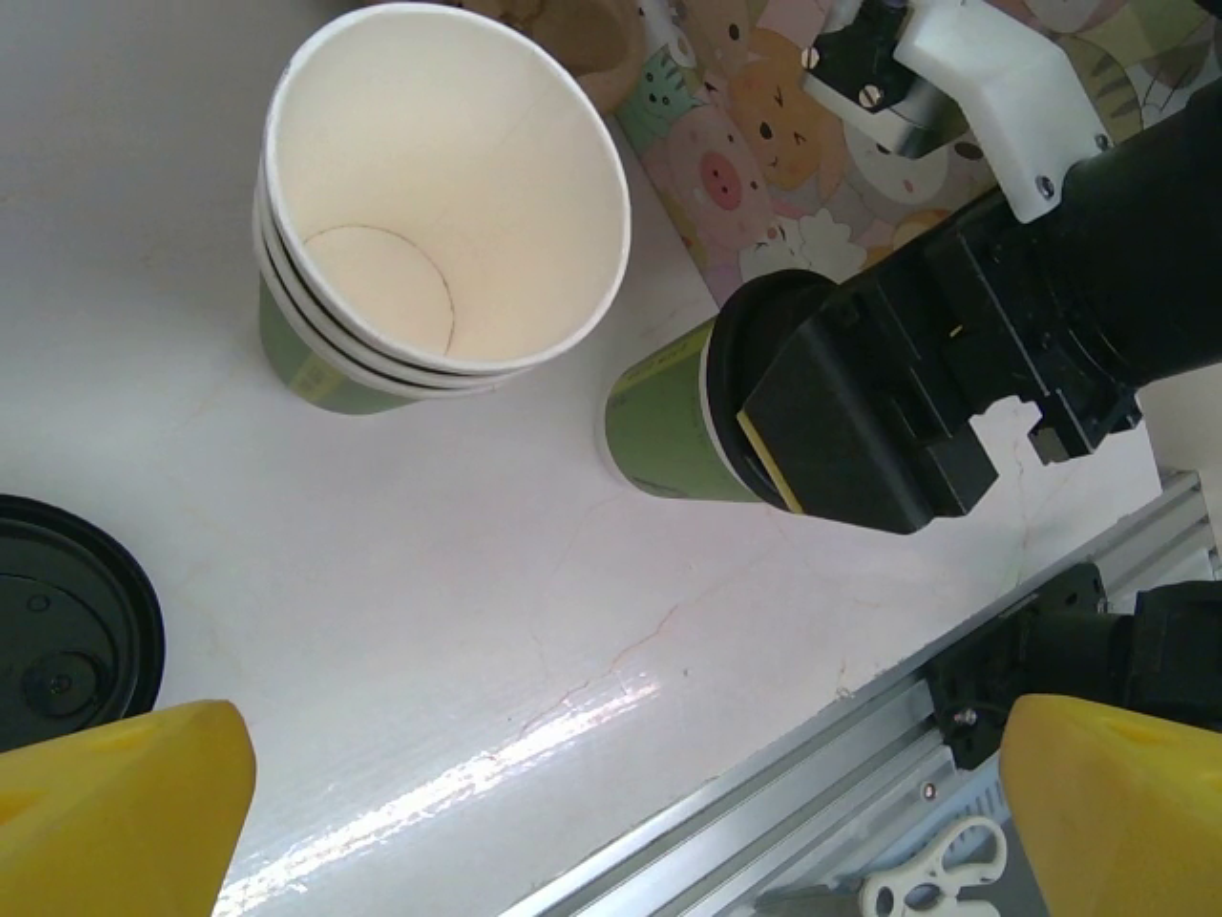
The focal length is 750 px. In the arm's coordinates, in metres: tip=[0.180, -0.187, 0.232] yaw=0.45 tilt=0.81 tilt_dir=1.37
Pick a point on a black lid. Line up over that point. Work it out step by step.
Black lid: pixel (83, 639)
Where the gripper would land: (310, 640)
Gap right in the image ≈ -0.069 m
Gap up in the image ≈ 0.005 m
Image right, in the arm's axes = (cos(yaw), sin(yaw)) = (cos(0.45), sin(0.45)) = (0.900, 0.435)
Image up, in the arm's axes = (-sin(yaw), cos(yaw)) = (-0.435, 0.900)
Move = gap right * image right + gap up * image up = -0.069 * (0.900, 0.435) + 0.005 * (-0.435, 0.900) = (-0.064, -0.026) m
New position = tip + move = (0.180, -0.187) + (-0.064, -0.026) = (0.116, -0.213) m
Distance to move = sqrt((-0.064)^2 + (-0.026)^2) = 0.069 m
Lined up before the move (within 0.02 m)? 0.069 >= 0.02, so no
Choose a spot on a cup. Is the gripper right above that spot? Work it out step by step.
Cup: pixel (443, 220)
Where the gripper would land: (310, 640)
Gap right in the image ≈ 0.024 m
Gap up in the image ≈ 0.142 m
Image right, in the arm's axes = (cos(yaw), sin(yaw)) = (cos(0.45), sin(0.45)) = (0.900, 0.435)
Image up, in the arm's axes = (-sin(yaw), cos(yaw)) = (-0.435, 0.900)
Move = gap right * image right + gap up * image up = 0.024 * (0.900, 0.435) + 0.142 * (-0.435, 0.900) = (-0.040, 0.138) m
New position = tip + move = (0.180, -0.187) + (-0.040, 0.138) = (0.140, -0.049) m
Distance to move = sqrt((-0.040)^2 + 0.138^2) = 0.144 m
Lined up (within 0.02 m)? 0.144 >= 0.02, so no
